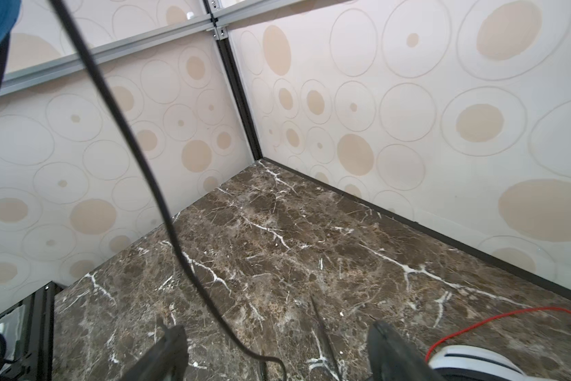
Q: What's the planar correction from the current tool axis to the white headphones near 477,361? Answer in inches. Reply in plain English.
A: Shift 8.3 in right and 6.3 in down.
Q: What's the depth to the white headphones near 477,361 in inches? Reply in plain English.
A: 9.5 in, roughly.
